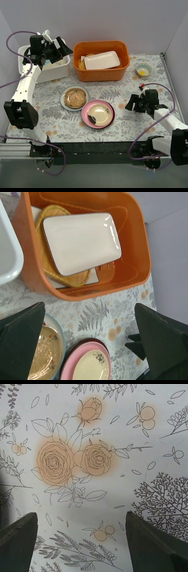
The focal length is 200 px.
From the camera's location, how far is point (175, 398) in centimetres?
14.2

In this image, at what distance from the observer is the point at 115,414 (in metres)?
0.159

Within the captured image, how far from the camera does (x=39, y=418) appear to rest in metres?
0.185

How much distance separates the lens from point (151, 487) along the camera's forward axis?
15.6cm

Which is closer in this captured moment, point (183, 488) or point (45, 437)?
point (183, 488)

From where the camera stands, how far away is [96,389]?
16.2cm

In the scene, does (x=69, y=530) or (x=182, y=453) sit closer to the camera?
(x=182, y=453)

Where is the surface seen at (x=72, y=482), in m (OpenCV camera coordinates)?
(-0.020, 0.004, 0.182)

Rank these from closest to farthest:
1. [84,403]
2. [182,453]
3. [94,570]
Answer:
[182,453], [84,403], [94,570]

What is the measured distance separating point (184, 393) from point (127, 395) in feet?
0.126

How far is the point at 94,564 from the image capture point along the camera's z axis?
0.611 ft

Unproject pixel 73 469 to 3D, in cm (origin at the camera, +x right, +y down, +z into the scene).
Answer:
(-1.8, -0.8, 18.0)

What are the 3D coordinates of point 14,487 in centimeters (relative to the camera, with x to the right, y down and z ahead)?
(-8.4, 1.0, 21.0)

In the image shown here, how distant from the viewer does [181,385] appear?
5.49 inches

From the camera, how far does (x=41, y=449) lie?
19.0 cm

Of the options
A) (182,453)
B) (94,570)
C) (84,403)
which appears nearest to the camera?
(182,453)

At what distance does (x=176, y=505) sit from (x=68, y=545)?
0.351 ft

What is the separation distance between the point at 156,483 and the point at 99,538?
0.231ft

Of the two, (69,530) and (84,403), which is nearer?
(84,403)

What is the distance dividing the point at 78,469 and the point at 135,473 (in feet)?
0.160

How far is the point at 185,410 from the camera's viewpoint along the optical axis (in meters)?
0.141

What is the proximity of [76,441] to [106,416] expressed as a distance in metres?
0.032

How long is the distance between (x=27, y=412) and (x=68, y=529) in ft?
0.381
